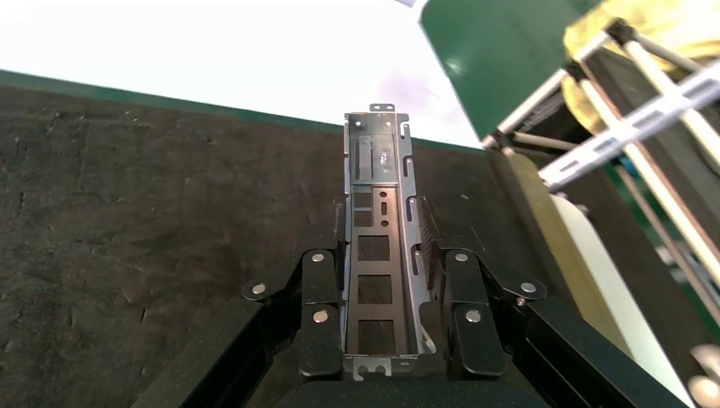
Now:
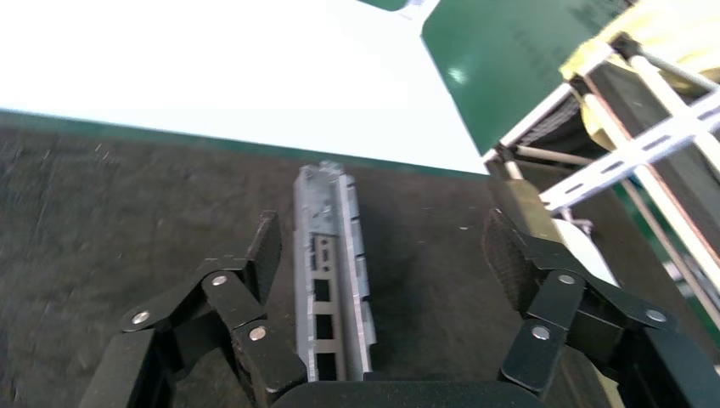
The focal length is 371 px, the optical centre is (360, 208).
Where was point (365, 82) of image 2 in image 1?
[367, 65]
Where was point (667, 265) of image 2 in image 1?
[660, 250]
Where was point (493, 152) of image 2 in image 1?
[491, 139]
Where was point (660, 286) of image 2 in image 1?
[653, 271]
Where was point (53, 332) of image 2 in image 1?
[99, 271]
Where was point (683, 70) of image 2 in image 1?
[677, 56]
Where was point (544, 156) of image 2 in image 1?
[540, 143]
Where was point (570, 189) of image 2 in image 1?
[565, 166]
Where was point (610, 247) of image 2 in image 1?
[604, 232]
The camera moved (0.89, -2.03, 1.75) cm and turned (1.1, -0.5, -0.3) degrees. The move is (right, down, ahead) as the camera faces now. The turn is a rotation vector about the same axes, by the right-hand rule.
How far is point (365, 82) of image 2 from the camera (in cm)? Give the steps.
In image 1: (367, 65)
Lens distortion: small
Corrected for the turn = (367, 65) rotated by (-1.1, 0.5, 0.3) degrees = (371, 73)
Parallax in y = 73 - 82 = -9 px, too small to triangulate
Depth by eye ~ 56.9 cm
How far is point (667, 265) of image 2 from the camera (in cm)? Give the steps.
In image 1: (660, 250)
Lens distortion: small
Corrected for the turn = (660, 250) rotated by (-1.1, 0.5, 0.3) degrees = (666, 259)
Parallax in y = 259 - 265 = -6 px, too small to triangulate
Depth by eye ~ 134.0 cm
